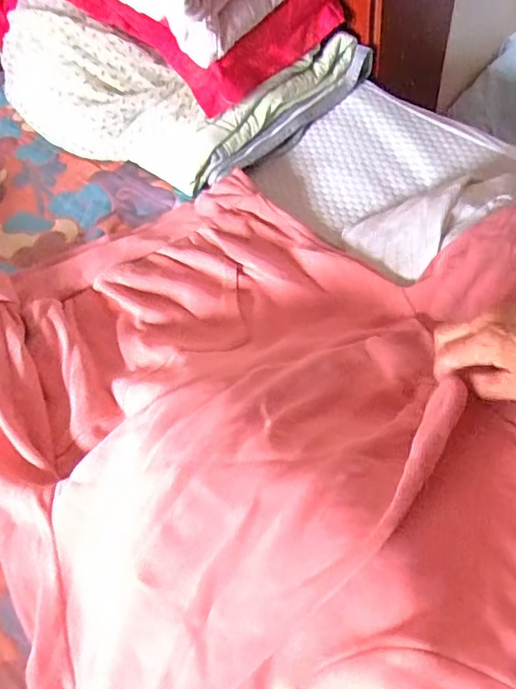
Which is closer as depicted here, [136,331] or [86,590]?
[86,590]

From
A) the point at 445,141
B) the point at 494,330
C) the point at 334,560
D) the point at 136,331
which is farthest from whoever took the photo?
the point at 445,141

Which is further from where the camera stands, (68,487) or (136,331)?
(136,331)

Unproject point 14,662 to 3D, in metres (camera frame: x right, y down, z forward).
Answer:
(-0.212, 0.277, 0.493)

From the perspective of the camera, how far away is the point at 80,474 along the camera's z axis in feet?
1.63

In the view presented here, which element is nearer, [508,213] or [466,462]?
[466,462]

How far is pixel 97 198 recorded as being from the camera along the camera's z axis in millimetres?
779

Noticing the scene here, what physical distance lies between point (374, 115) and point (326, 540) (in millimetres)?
647

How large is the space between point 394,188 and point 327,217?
106 millimetres

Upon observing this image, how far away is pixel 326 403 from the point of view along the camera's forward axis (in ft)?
1.51

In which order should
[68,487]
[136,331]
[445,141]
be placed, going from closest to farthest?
[68,487] < [136,331] < [445,141]

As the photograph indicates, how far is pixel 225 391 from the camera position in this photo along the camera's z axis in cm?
46.6

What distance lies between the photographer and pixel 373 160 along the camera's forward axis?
2.465ft

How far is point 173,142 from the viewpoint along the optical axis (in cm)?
74.5

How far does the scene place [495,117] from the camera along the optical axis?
1126 mm

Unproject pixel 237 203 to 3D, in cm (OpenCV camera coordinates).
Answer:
(-2.7, -19.1, 70.2)

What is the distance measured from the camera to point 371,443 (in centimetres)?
43.7

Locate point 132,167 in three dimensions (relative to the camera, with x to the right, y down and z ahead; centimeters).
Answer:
(-18.7, -26.6, 78.3)

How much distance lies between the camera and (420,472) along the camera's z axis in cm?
39.8

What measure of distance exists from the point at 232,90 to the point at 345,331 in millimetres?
380

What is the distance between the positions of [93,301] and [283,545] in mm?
419

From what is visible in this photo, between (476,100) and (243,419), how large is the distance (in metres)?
1.00

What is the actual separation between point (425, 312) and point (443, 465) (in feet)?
0.56
